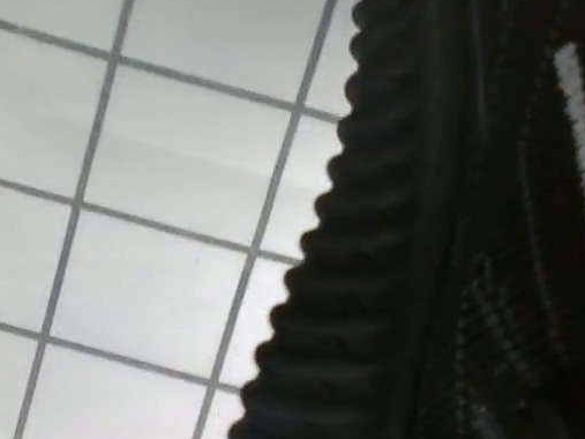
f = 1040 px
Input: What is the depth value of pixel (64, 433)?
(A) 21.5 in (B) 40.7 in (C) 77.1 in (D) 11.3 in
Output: D
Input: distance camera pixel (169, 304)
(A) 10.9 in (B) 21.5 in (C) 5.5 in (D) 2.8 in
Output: A
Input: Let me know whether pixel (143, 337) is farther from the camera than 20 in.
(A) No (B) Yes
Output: A
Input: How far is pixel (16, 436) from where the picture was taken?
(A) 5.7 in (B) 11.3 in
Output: B
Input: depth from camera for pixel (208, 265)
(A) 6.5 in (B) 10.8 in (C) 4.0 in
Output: B
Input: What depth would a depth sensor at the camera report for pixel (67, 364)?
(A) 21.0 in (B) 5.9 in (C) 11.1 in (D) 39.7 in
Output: C
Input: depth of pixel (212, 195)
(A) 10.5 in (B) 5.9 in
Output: A
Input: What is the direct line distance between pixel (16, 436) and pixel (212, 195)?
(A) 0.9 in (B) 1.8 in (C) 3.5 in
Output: C
